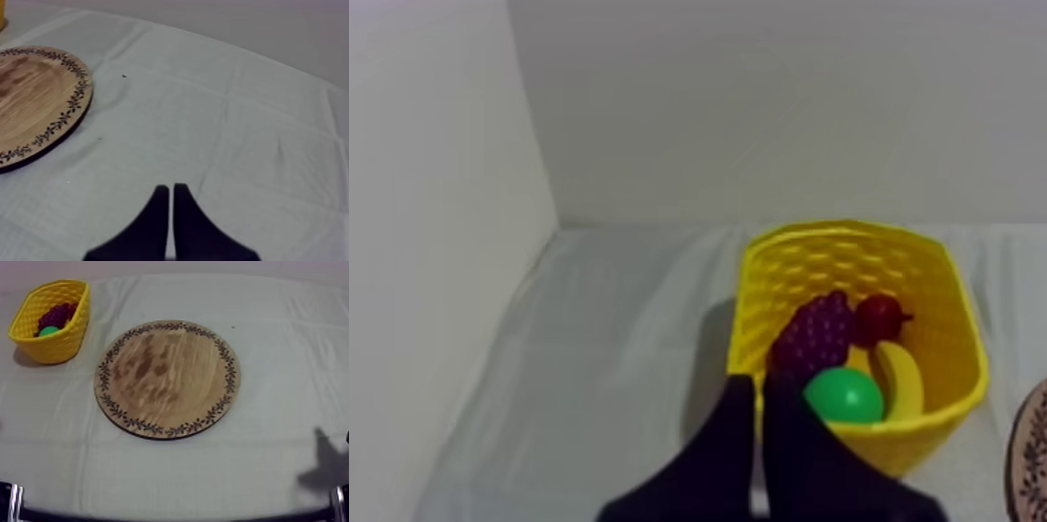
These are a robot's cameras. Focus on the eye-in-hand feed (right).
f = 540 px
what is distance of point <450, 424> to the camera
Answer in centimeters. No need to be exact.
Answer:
Its depth is about 50 centimeters.
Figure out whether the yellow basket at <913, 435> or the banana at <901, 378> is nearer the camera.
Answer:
The yellow basket is nearer.
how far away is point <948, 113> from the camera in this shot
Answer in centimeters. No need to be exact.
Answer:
Estimated at 57 centimeters.
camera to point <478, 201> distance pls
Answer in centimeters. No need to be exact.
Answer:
Estimated at 56 centimeters.
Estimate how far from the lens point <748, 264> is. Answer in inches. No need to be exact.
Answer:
Looks like 19 inches.
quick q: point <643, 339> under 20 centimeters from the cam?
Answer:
no
